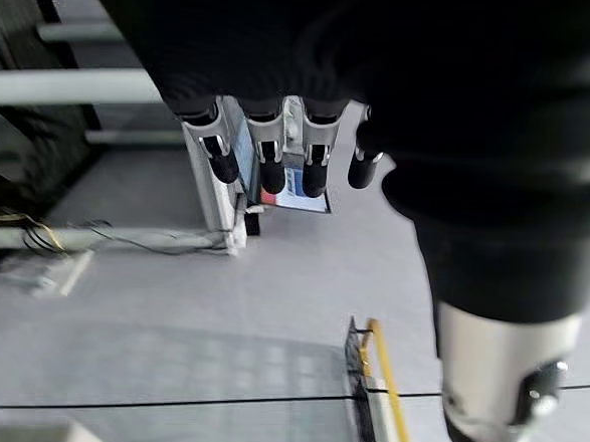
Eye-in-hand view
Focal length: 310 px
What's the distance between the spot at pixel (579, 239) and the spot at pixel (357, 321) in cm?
72.9 cm.

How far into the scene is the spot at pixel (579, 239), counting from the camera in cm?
5.9 cm.

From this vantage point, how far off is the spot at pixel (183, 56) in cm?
7.0 cm.

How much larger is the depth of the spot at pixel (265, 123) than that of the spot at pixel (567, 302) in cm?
7.6 cm.

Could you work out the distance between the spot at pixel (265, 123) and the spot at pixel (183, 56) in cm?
7.9 cm.

